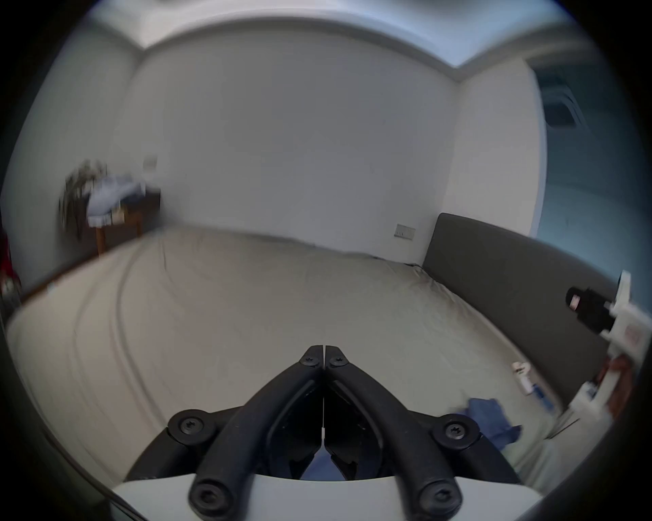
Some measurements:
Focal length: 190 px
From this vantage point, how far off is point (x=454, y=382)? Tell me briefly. Its depth is about 40.2 centimetres.
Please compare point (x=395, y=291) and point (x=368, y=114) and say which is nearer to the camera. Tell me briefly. The nearer one is point (x=395, y=291).
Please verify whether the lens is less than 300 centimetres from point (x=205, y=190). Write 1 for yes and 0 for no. 1
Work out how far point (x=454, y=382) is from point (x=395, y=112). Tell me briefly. Close to 162.3 centimetres.
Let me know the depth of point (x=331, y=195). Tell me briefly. Close to 128.1 centimetres.
